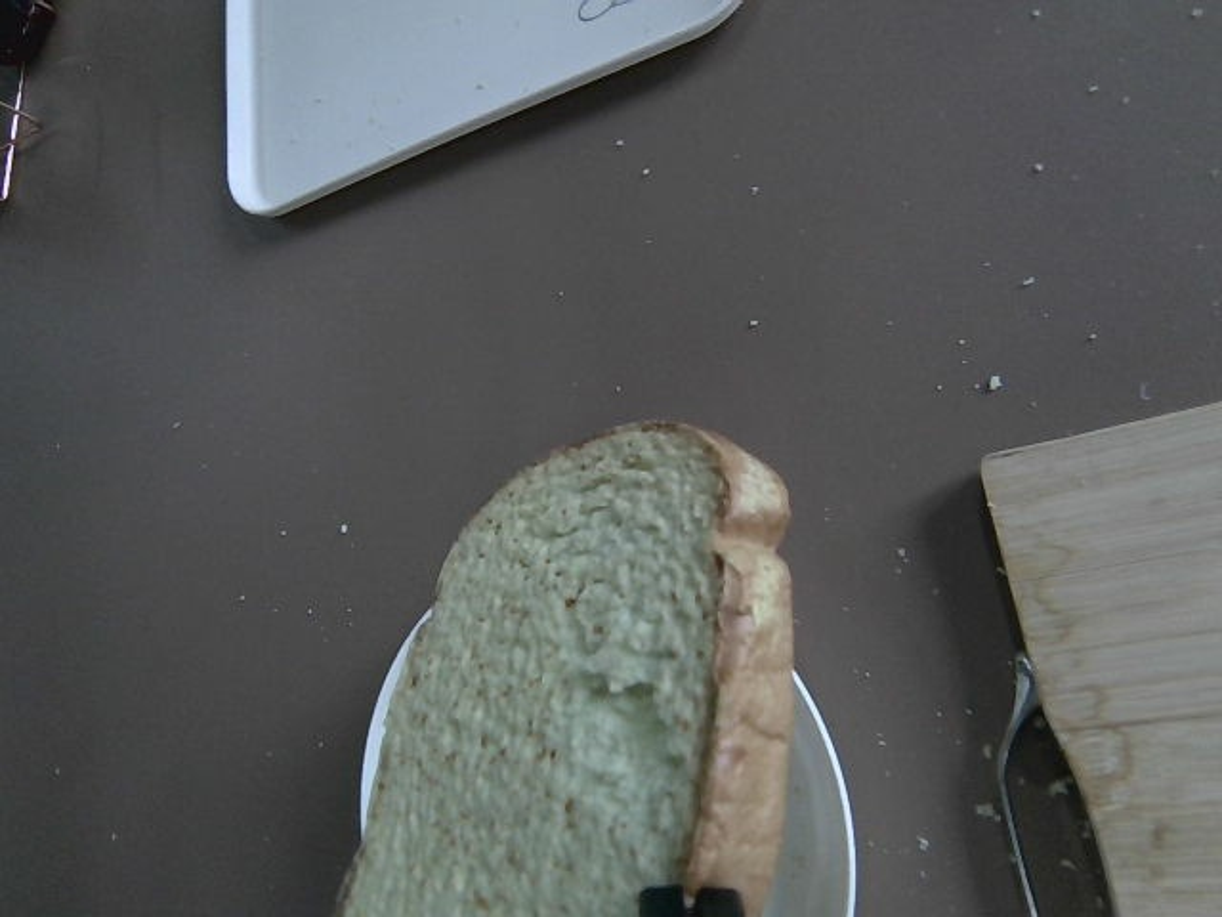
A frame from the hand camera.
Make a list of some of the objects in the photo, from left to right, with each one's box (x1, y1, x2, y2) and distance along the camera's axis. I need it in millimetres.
1. white plate: [225, 0, 739, 216], 477 mm
2. white plate: [361, 611, 855, 917], 296 mm
3. wooden cutting board: [981, 405, 1222, 917], 264 mm
4. silver metal utensil: [997, 653, 1041, 917], 272 mm

